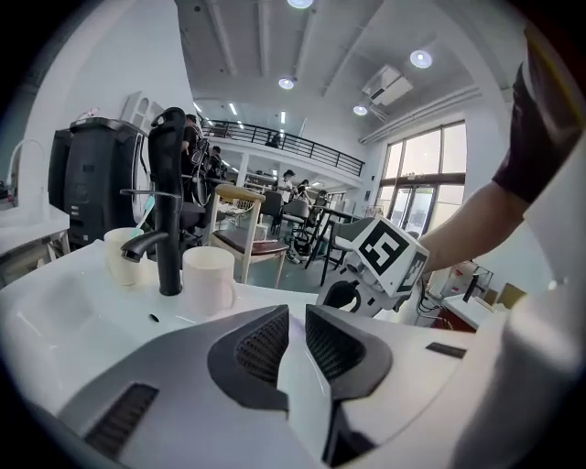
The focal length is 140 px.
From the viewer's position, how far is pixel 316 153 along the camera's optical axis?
5381 millimetres

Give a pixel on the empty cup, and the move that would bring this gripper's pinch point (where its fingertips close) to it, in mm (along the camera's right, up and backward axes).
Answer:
[208,279], offset (-130, -7, -64)

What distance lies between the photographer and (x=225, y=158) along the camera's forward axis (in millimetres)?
5305

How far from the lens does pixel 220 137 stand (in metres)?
4.498

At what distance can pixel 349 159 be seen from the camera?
18.038 ft

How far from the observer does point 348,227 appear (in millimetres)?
1194

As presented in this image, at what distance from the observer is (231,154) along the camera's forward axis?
5031mm

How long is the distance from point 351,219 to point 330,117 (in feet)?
18.812

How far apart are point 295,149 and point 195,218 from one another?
5.546m

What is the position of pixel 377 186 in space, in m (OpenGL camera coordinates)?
(3.293, 2.020, -4.840)

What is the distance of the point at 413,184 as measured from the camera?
343.4cm

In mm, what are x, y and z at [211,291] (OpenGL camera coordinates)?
(-123, -82, -182)

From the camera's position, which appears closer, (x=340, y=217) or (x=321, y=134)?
(x=340, y=217)

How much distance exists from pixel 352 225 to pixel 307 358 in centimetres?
116.0

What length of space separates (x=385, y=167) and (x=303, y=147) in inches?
135.47

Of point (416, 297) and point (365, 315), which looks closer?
point (365, 315)

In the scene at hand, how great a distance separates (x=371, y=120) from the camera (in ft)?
15.041

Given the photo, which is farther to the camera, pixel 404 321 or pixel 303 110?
pixel 303 110
